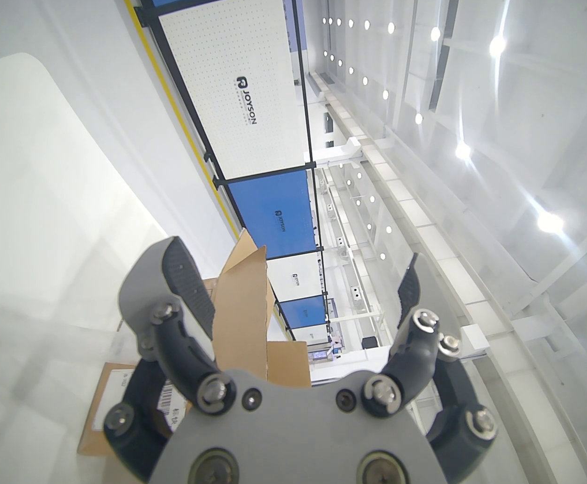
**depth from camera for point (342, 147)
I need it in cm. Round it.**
720 centimetres

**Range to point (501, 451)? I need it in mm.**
3552 millimetres

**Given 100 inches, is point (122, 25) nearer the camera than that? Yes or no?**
Yes

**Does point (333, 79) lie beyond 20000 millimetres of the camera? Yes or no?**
No

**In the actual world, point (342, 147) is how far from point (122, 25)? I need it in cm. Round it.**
671 centimetres

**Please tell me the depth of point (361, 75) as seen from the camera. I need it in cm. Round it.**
737 centimetres

